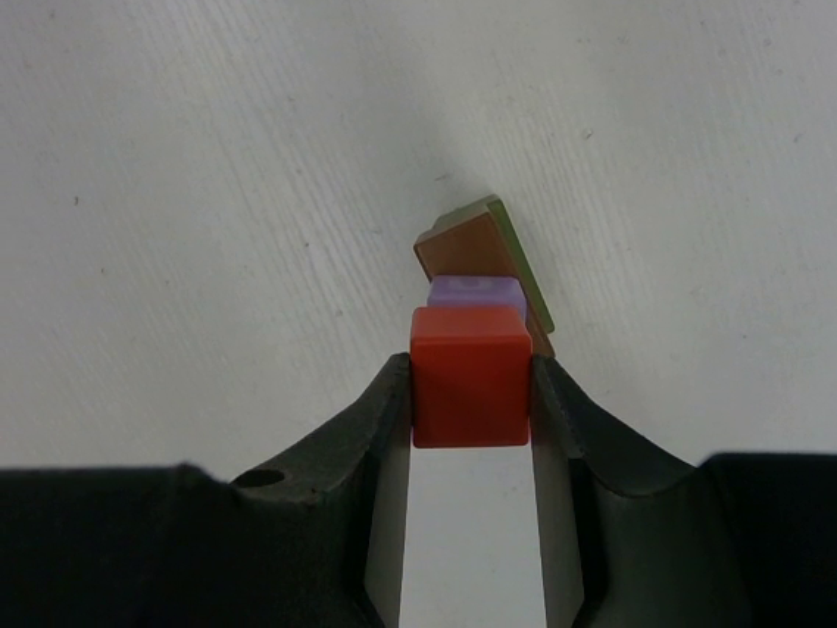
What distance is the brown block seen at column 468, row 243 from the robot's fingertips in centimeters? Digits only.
5.9
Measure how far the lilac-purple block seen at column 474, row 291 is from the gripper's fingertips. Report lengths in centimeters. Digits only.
3.2
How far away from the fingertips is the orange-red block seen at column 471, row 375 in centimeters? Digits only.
1.0
